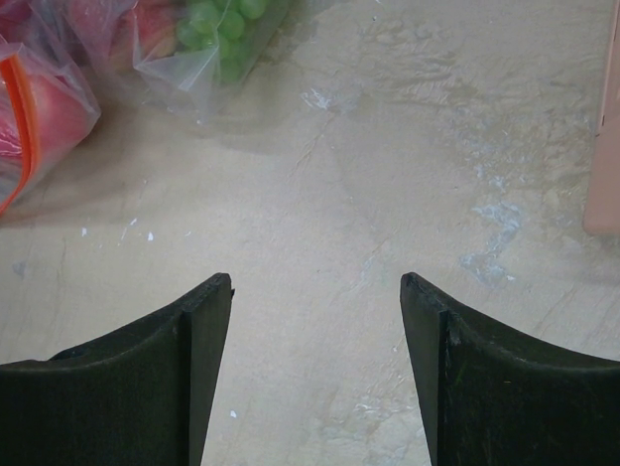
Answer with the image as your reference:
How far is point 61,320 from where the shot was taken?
0.365 meters

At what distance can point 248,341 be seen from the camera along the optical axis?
0.314 meters

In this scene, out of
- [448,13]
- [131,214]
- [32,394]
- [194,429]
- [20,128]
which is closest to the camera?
[32,394]

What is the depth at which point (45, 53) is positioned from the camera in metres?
0.307

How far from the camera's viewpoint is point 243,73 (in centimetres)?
29.0

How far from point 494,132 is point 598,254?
105 millimetres

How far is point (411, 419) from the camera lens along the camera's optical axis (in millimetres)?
279

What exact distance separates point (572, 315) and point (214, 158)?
28.7cm

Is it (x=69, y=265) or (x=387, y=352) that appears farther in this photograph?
(x=69, y=265)

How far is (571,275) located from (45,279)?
0.442 m

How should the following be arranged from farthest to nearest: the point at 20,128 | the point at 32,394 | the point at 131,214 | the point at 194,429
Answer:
the point at 131,214 → the point at 20,128 → the point at 194,429 → the point at 32,394

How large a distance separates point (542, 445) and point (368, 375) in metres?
0.239

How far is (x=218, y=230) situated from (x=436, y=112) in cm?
19.1

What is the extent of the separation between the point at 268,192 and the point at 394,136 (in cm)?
10.5

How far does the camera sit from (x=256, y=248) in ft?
1.025

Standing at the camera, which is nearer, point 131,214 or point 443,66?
point 443,66

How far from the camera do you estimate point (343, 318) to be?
293 mm

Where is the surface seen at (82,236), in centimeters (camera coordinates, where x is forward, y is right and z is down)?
(35.9, -20.8, 0.4)

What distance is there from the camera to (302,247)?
0.302 metres

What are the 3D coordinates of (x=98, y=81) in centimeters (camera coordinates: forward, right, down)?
(33.7, -18.2, -13.0)

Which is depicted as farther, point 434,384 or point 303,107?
point 303,107

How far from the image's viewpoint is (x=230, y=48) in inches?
10.53

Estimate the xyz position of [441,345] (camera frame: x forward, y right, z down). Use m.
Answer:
(0.099, 0.034, 0.029)
